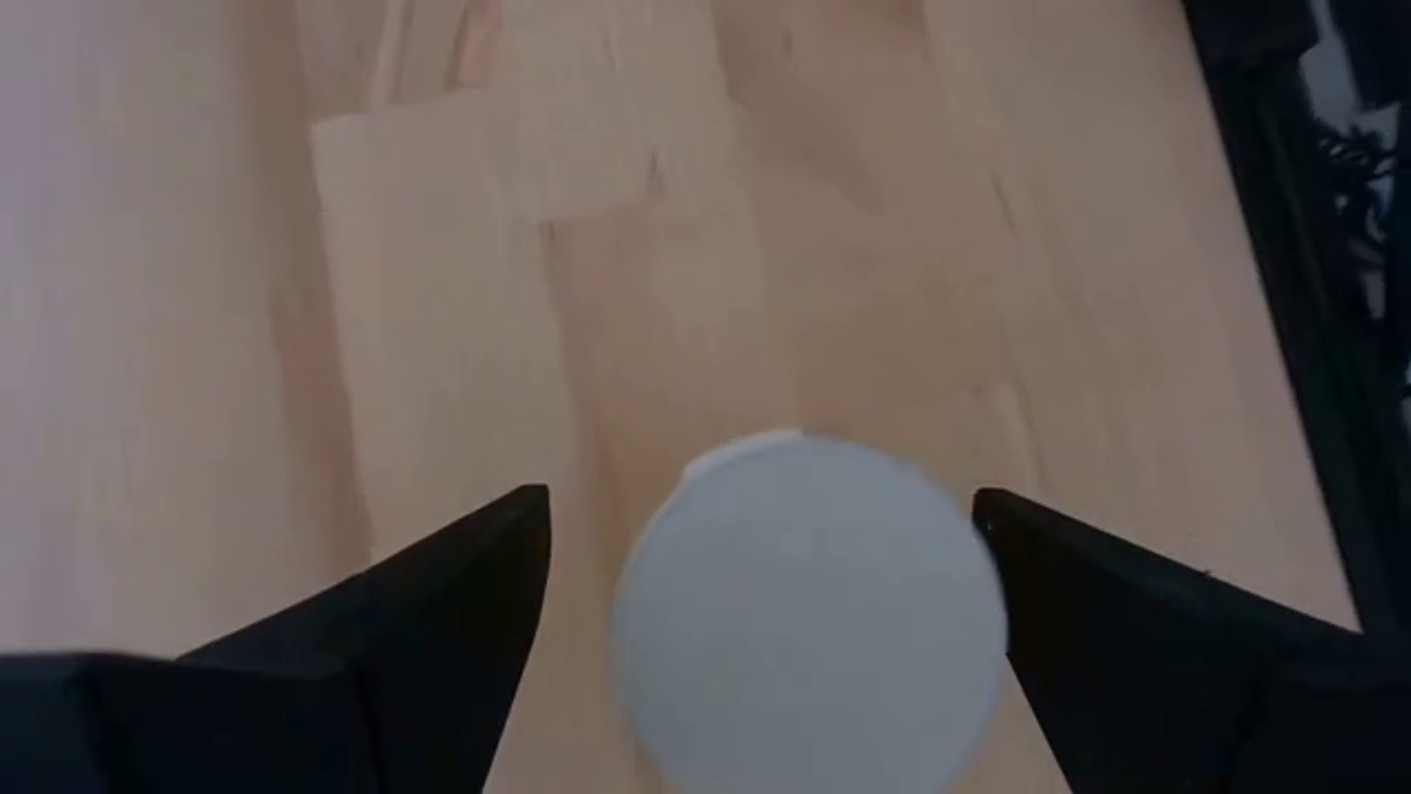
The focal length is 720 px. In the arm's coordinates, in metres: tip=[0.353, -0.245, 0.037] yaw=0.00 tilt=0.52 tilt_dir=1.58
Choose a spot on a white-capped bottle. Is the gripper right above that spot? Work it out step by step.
White-capped bottle: pixel (810, 607)
Spot straight below the gripper: (776, 528)
Gap right in the picture ≈ 0.001 m
Gap up in the picture ≈ -0.009 m
Picture right, in the arm's axes = (cos(yaw), sin(yaw)) = (cos(0.00), sin(0.00)) = (1.000, 0.000)
Picture up, in the arm's axes = (-sin(yaw), cos(yaw)) = (0.000, 1.000)
Move = gap right × picture right + gap up × picture up = 0.001 × (1.000, 0.000) + (-0.009) × (0.000, 1.000) = (0.001, -0.009) m
Goal = tip + move = (0.353, -0.245) + (0.001, -0.009) = (0.354, -0.254) m
Distance to move = √(0.001² + (-0.009)²) = 0.009 m
Lined up (within 0.02 m)? 0.009 < 0.02, so yes
